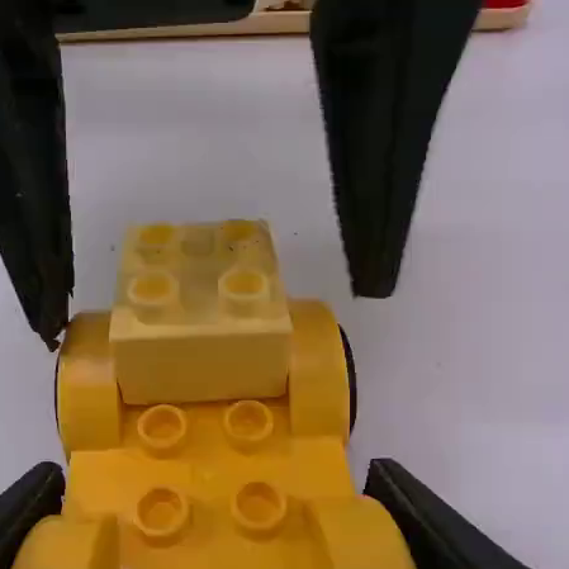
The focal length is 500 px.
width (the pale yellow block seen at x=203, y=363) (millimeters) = 32
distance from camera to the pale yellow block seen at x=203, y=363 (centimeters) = 9
